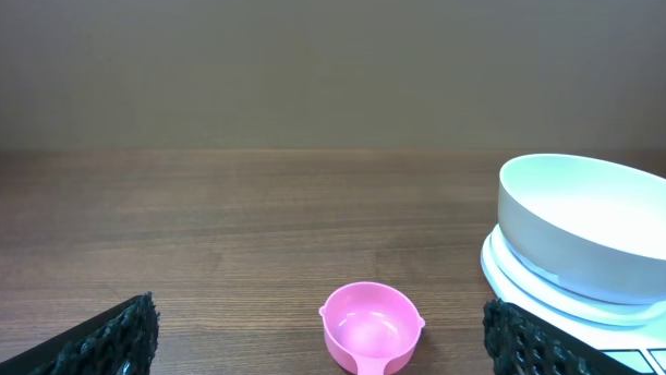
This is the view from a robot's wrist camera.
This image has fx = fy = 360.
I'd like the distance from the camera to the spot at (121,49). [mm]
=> About 518mm
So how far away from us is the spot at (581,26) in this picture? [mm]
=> About 553mm
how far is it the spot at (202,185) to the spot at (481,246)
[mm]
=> About 363mm
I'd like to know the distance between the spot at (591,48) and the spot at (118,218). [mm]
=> About 737mm
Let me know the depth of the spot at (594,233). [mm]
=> About 349mm
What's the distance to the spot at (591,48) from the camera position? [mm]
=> About 572mm
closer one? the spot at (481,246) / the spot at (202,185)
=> The spot at (481,246)
